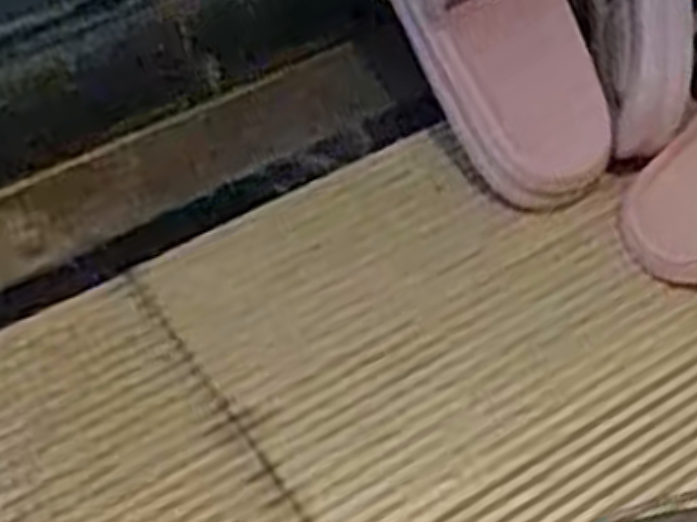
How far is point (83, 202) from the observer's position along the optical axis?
754 mm

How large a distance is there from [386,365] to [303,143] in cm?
17.1

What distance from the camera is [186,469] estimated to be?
0.636m

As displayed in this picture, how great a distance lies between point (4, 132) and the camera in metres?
0.712

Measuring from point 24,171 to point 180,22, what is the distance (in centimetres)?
11.7

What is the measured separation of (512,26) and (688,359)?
0.670 ft

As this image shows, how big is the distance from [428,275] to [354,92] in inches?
5.54

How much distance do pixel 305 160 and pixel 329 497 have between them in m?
0.233

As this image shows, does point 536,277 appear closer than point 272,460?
No

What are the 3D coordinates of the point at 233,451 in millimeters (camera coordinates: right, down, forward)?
(-55, 93, 642)

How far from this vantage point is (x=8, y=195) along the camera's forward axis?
2.454ft

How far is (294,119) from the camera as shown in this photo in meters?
0.777

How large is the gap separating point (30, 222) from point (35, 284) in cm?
5.7

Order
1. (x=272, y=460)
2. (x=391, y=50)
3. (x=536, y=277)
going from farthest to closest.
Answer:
(x=391, y=50), (x=536, y=277), (x=272, y=460)

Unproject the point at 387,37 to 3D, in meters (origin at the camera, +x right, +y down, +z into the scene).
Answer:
(0.024, -0.132, 0.784)

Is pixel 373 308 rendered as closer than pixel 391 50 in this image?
Yes

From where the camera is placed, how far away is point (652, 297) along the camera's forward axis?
0.693 m

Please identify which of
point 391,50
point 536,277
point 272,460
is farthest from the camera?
point 391,50

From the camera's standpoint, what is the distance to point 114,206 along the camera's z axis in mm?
753

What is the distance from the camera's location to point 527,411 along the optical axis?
2.142 ft

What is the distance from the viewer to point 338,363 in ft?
2.205

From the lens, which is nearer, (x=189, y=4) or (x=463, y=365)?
(x=463, y=365)

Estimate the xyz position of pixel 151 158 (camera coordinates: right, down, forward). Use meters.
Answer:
(-0.110, -0.058, 0.763)
